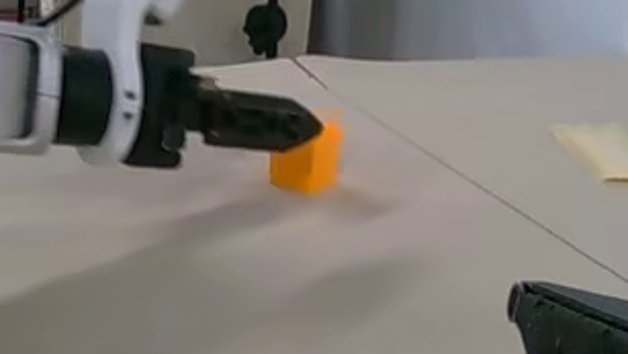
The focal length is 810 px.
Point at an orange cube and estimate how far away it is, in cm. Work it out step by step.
Pixel: (305, 168)
Opposite edges: (275, 185), (338, 150)
Size in the image = sqrt((338 - 275)^2 + (185 - 150)^2) = 72 px
Real size ≈ 4.4 cm
Depth = focal length * real size / size in the image = 810 * 4.4 / 72 = 49.5 cm
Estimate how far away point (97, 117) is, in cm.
37.8
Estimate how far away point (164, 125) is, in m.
0.397
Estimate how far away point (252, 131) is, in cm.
41.5
